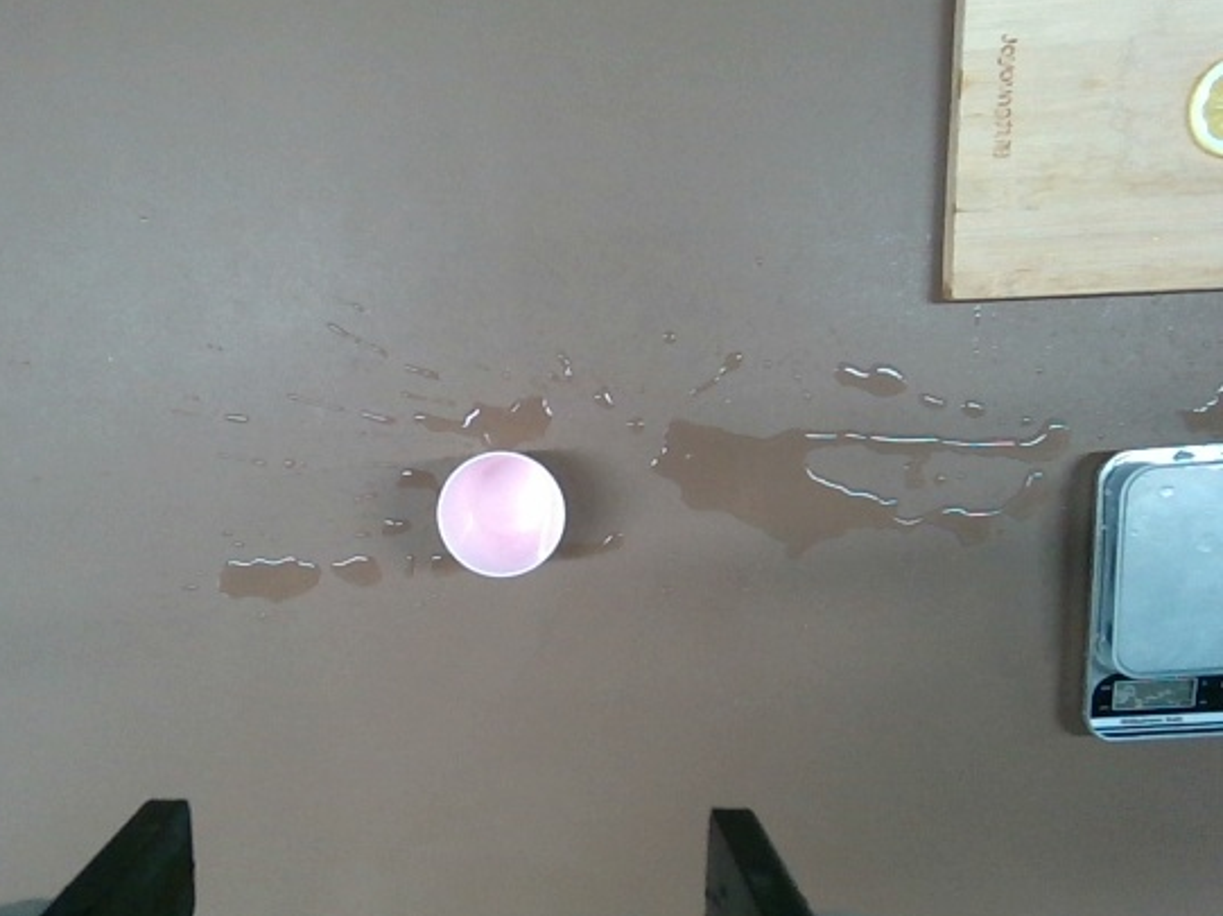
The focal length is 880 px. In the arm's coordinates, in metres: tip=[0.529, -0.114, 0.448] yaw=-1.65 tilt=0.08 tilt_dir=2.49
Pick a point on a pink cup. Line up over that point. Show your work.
Pink cup: pixel (502, 519)
Where the gripper would land: (519, 526)
Error right in the picture ≈ -0.010 m
Error up in the picture ≈ 0.004 m
Picture right, in the arm's axes = (cos(yaw), sin(yaw)) = (cos(-1.65), sin(-1.65)) = (-0.079, -0.997)
Picture up, in the arm's axes = (-sin(yaw), cos(yaw)) = (0.997, -0.079)
Move = error right · picture right + error up · picture up = -0.010 · (-0.079, -0.997) + 0.004 · (0.997, -0.079) = (0.005, 0.010) m
New position = tip + move = (0.529, -0.114) + (0.005, 0.010) = (0.534, -0.104) m
Distance to move = √(0.005² + 0.010²) = 0.011 m
Lined up already (within 0.02 m)? 0.011 < 0.02, so yes
